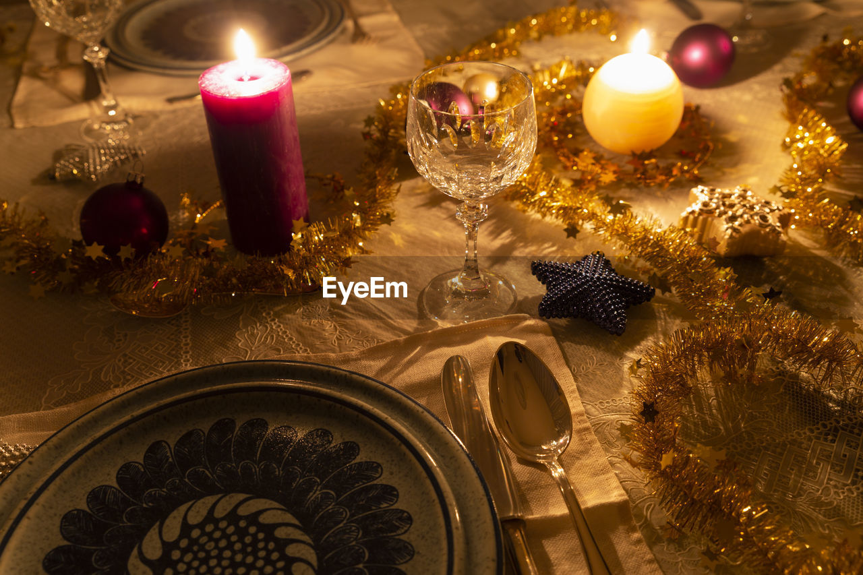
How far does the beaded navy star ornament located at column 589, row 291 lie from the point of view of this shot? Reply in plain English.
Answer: The range from the camera to the beaded navy star ornament located at column 589, row 291 is 24.2 in.
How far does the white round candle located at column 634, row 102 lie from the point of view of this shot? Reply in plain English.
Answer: The range from the camera to the white round candle located at column 634, row 102 is 29.2 in.
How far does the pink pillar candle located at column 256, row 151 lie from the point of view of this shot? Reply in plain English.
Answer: The range from the camera to the pink pillar candle located at column 256, row 151 is 25.5 in.
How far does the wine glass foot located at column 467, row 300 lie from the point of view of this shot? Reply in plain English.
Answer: The range from the camera to the wine glass foot located at column 467, row 300 is 25.7 in.
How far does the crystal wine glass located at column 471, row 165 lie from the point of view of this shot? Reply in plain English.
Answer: The range from the camera to the crystal wine glass located at column 471, row 165 is 24.3 in.
